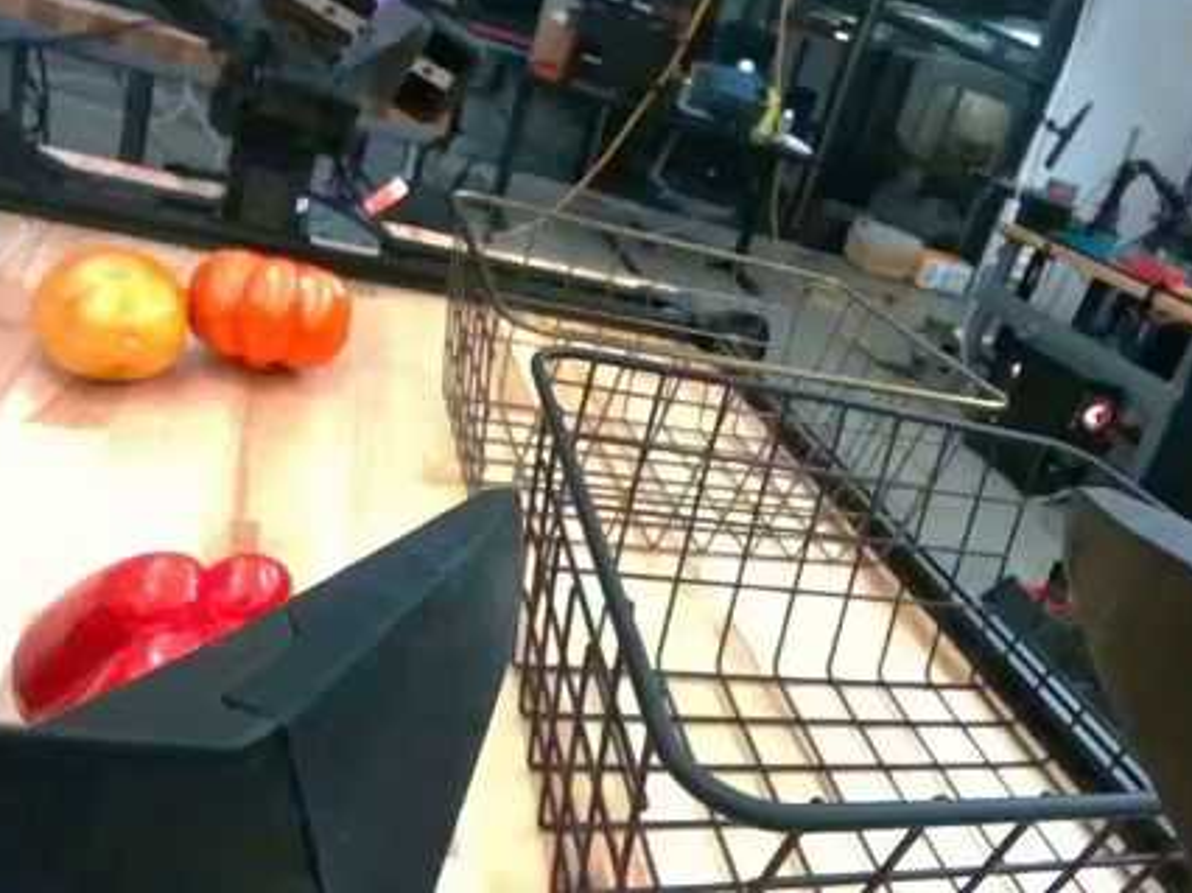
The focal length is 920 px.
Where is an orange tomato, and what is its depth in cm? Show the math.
Position in the image: (267, 303)
Opposite edges: (257, 368), (279, 259)
Span in pixels = √((279 - 257)² + (368 - 259)²) = 111 px
Physical span ≈ 6.0 cm
Distance = focal length · physical span / span in pixels = 920 · 6.0 / 111 = 49.7 cm
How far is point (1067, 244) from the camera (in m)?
3.610
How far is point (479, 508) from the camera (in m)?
0.099
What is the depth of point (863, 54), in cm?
501.9
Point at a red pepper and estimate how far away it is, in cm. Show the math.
Position in the image: (155, 603)
Opposite edges: (11, 677), (256, 555)
Span in pixels = √((256 - 11)² + (677 - 555)²) = 274 px
Physical span ≈ 6.9 cm
Distance = focal length · physical span / span in pixels = 920 · 6.9 / 274 = 23.2 cm
